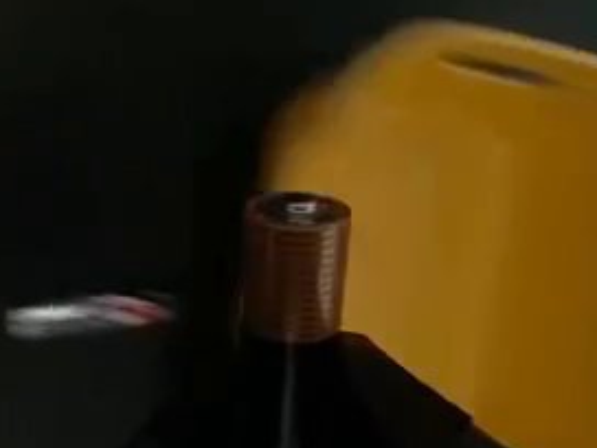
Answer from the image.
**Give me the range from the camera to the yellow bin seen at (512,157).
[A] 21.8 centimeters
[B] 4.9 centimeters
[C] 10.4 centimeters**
[A] 21.8 centimeters

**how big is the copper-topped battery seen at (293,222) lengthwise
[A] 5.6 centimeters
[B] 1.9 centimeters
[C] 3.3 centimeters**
[B] 1.9 centimeters

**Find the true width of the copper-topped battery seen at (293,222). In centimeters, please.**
1.3 centimeters

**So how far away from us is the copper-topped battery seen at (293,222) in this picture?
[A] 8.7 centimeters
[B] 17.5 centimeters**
[A] 8.7 centimeters

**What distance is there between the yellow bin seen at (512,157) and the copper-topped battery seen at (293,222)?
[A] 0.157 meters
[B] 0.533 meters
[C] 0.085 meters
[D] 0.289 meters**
[A] 0.157 meters

